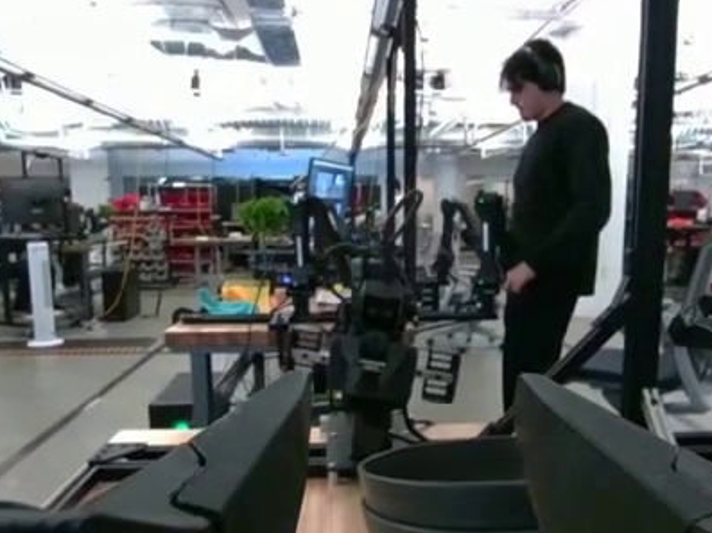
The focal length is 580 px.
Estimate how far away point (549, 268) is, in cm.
183.9
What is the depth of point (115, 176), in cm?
555.8
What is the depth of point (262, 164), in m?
5.571
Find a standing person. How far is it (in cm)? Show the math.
Position in the image: (555, 207)
Endpoints: (510, 227), (603, 227)
Size in the image = 603 − 510 = 93 px
Real size ≈ 29.9 cm
Depth = focal length × real size ÷ size in the image = 580 × 29.9 ÷ 93 = 186.5 cm
